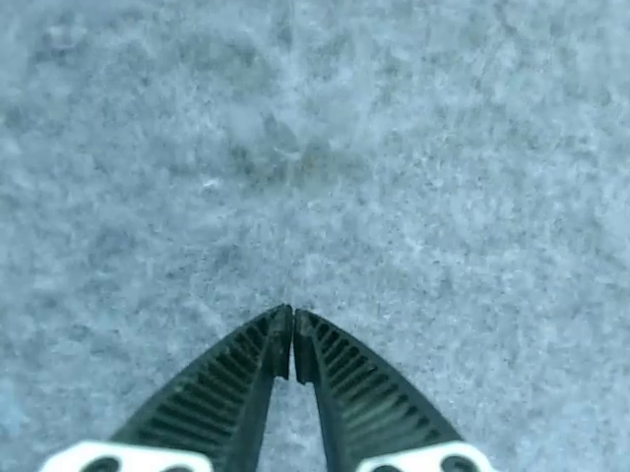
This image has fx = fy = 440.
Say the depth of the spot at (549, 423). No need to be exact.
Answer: Depth: 5 in.
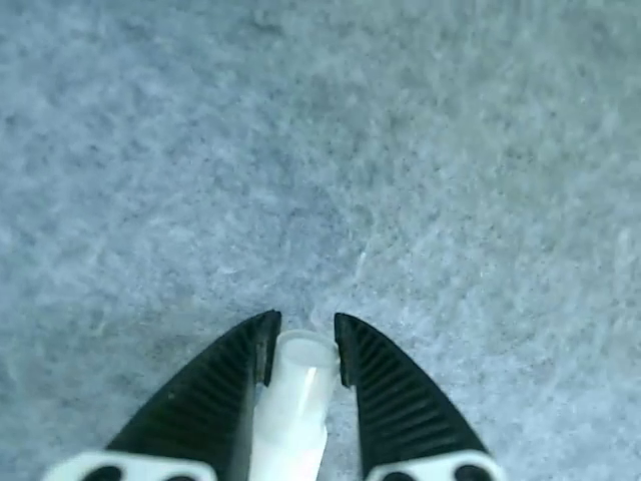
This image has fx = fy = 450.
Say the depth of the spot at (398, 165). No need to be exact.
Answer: Depth: 5 in.
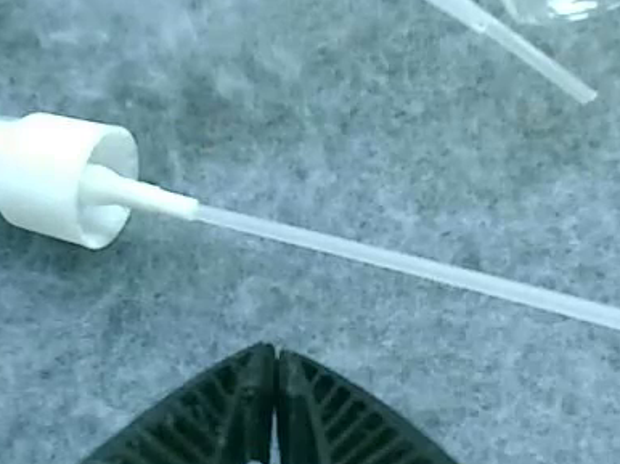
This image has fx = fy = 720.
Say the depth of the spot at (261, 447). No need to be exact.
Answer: Depth: 5 in.
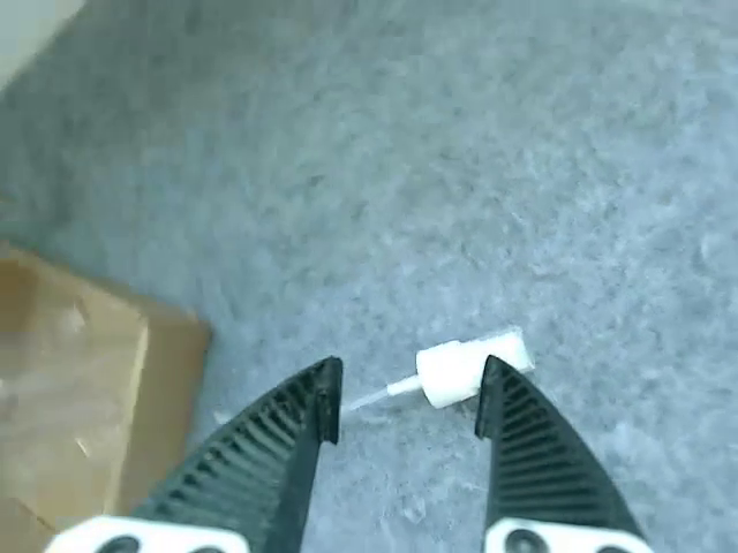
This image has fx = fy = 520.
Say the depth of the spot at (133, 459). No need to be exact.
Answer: Depth: 9 in.
